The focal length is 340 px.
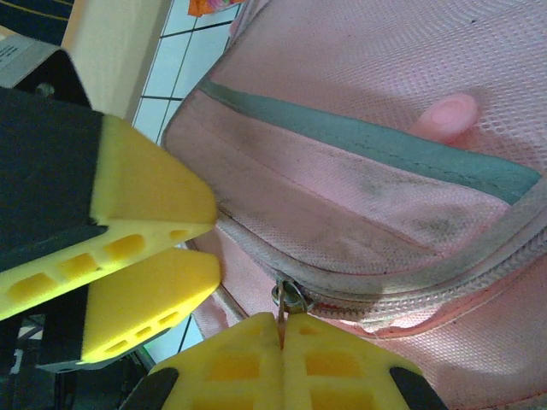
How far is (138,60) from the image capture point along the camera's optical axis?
1.981 feet

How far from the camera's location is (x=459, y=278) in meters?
0.094

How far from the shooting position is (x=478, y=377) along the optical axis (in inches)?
4.17

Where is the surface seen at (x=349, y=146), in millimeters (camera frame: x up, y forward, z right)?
(25, 134, 30)

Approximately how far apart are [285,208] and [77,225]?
81 mm

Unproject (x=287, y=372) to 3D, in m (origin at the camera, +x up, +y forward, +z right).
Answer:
(-0.030, 0.062, 0.003)

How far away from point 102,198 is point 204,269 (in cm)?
7.8

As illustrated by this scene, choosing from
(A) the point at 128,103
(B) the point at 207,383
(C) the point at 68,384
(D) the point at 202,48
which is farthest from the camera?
(A) the point at 128,103

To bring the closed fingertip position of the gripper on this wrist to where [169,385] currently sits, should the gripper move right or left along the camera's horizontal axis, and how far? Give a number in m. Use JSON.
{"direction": "left", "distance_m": 0.020}

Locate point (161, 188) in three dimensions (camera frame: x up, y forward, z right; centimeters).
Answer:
(0.5, 8.9, -3.0)

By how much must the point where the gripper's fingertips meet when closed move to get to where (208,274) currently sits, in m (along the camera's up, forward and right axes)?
(0.006, 0.053, -0.030)

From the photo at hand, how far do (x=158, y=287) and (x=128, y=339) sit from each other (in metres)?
0.026

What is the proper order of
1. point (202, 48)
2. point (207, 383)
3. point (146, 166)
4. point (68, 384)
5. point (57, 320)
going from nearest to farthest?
point (207, 383) → point (146, 166) → point (57, 320) → point (68, 384) → point (202, 48)

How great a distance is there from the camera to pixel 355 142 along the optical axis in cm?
13.3

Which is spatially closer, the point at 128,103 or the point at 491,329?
the point at 491,329

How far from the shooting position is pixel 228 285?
146 millimetres

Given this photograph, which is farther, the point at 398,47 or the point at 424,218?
the point at 398,47

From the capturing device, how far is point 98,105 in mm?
583

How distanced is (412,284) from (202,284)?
0.276 feet

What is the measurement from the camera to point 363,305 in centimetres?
10.4

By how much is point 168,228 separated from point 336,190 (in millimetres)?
69

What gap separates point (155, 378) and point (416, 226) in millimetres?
86

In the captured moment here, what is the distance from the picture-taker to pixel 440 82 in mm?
127

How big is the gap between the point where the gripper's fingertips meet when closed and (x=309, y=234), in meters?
0.041

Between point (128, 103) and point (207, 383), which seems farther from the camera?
point (128, 103)

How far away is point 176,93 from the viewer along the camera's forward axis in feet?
1.523

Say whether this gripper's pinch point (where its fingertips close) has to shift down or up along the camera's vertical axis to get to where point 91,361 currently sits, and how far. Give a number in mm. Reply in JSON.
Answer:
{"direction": "down", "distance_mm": 26}
